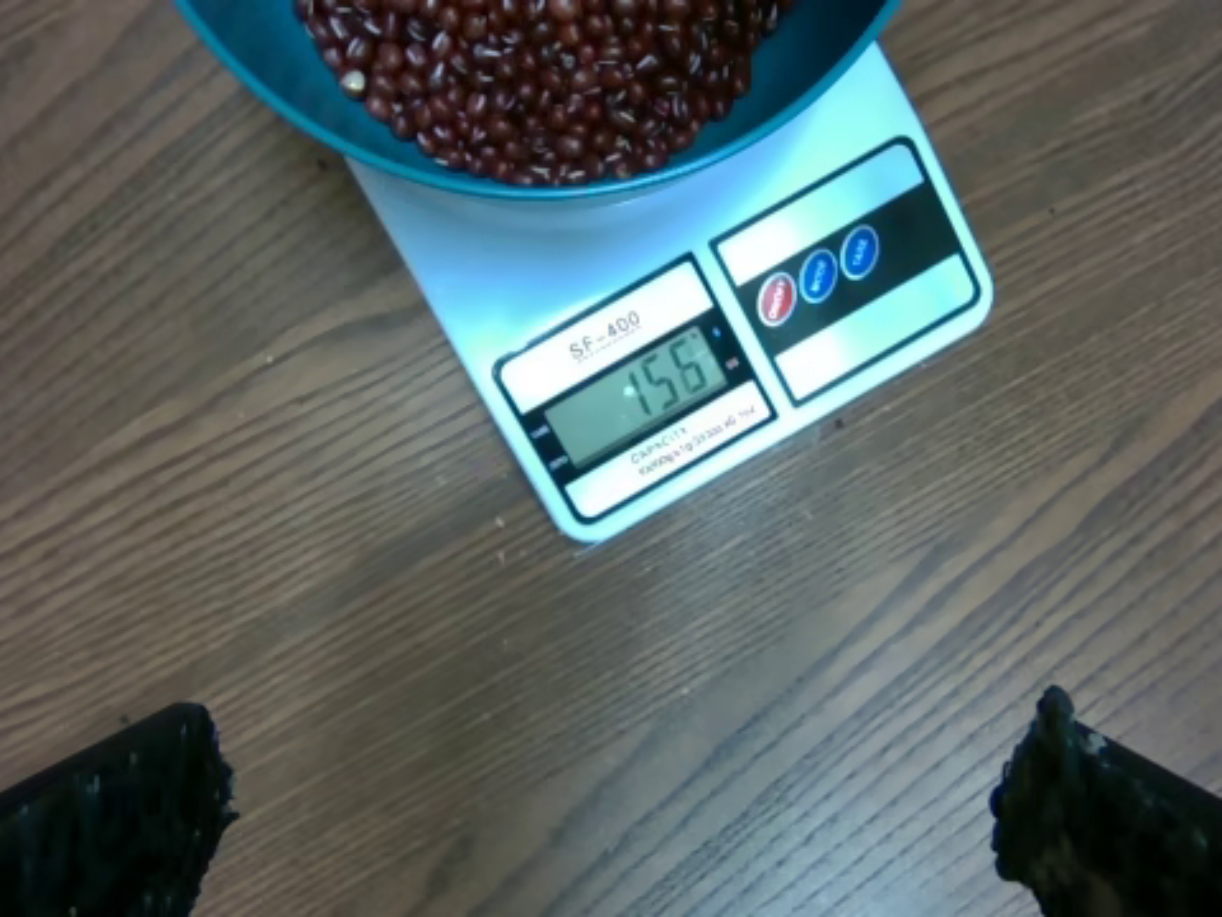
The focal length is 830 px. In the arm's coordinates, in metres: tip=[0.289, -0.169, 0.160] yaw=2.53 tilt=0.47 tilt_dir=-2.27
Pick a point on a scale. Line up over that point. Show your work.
Scale: pixel (683, 317)
Spot straight below the gripper: (606, 572)
Offset right in the picture ≈ 0.021 m
Offset up in the picture ≈ 0.077 m
Picture right, in the arm's axes = (cos(yaw), sin(yaw)) = (cos(2.53), sin(2.53)) = (-0.819, 0.574)
Picture up, in the arm's axes = (-sin(yaw), cos(yaw)) = (-0.574, -0.819)
Move = offset right × picture right + offset up × picture up = 0.021 × (-0.819, 0.574) + 0.077 × (-0.574, -0.819) = (-0.061, -0.051) m
New position = tip + move = (0.289, -0.169) + (-0.061, -0.051) = (0.228, -0.220) m
Length of the move = √((-0.061)² + (-0.051)²) = 0.080 m
Lined up before the move (within 0.02 m)? 0.080 ≥ 0.02, so no
